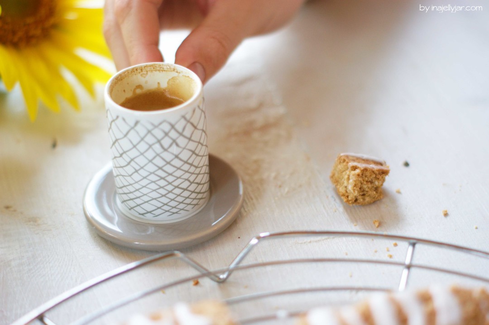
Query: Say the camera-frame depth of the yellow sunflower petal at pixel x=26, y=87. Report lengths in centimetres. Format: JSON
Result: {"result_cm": 49.5}
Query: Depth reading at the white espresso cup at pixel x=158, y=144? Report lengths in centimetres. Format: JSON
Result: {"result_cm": 39.7}
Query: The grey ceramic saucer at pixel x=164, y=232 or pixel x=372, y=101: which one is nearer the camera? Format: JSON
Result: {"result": "grey ceramic saucer at pixel x=164, y=232"}
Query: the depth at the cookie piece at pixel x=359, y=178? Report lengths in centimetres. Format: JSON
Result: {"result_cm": 44.1}
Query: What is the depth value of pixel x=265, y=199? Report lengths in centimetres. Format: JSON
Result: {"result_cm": 46.1}
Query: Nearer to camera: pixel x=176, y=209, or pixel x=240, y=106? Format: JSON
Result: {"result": "pixel x=176, y=209"}
